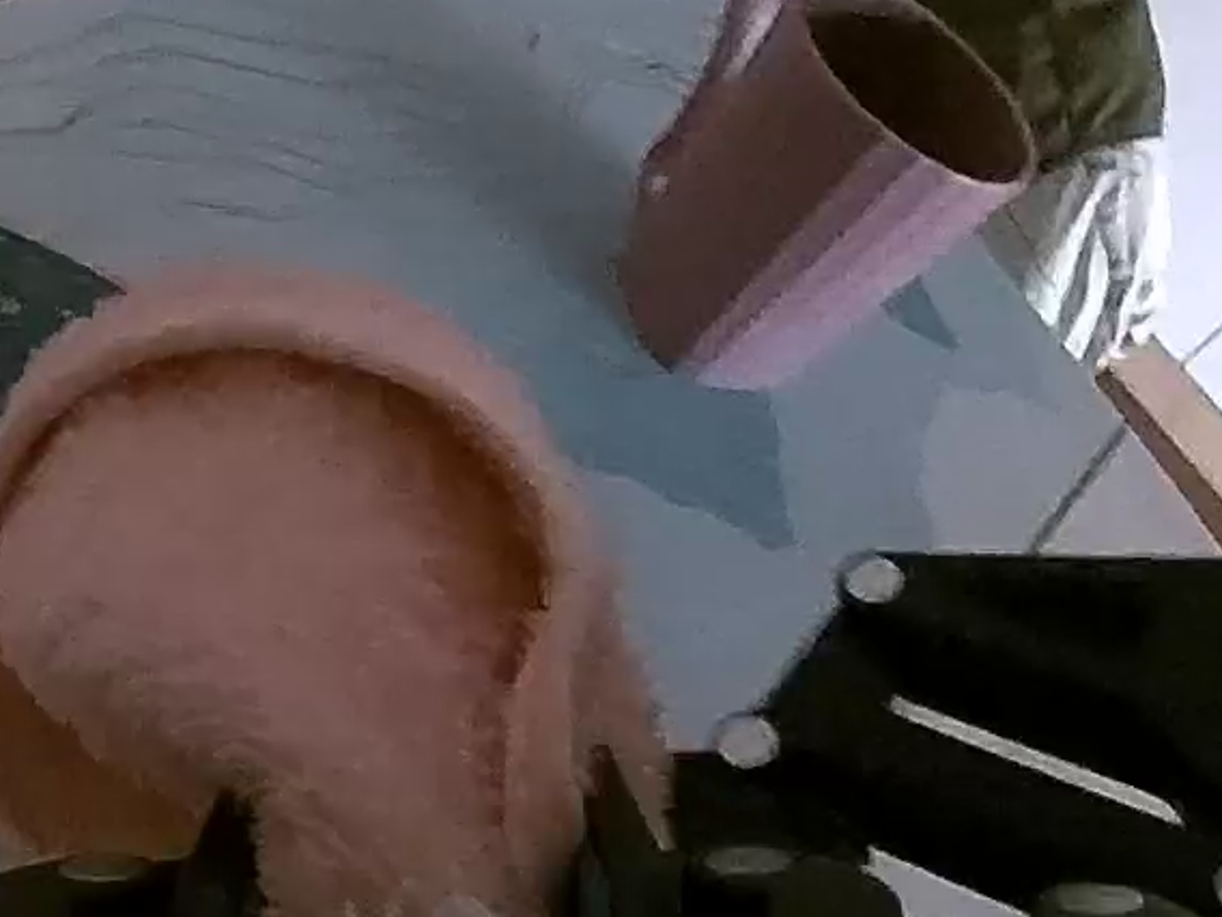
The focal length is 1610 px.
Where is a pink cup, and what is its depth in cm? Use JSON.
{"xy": [837, 140], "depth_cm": 36.4}
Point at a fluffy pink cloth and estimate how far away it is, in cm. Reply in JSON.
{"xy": [263, 539], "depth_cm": 12.9}
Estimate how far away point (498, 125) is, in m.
0.464
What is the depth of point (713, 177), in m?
0.404
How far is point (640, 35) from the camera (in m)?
0.532
